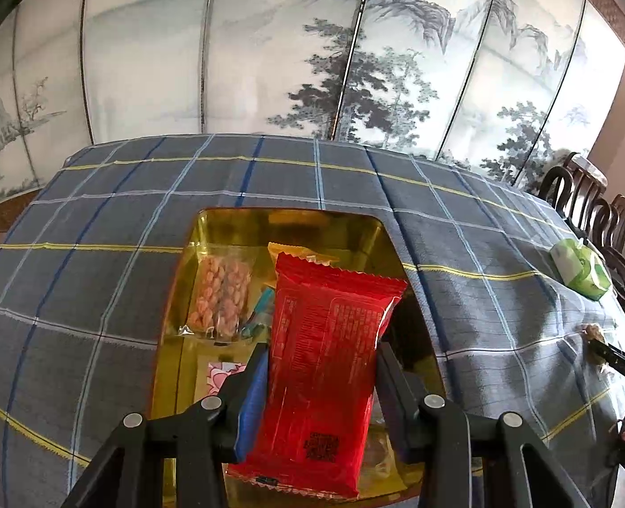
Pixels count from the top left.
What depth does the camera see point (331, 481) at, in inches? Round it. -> 3 in
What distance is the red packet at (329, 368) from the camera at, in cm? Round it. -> 10 cm
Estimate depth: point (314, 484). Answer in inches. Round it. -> 3 in
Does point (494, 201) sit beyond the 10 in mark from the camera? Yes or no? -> yes
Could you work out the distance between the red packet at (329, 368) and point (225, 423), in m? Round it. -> 0.05 m
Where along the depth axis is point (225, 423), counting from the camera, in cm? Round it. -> 6 cm
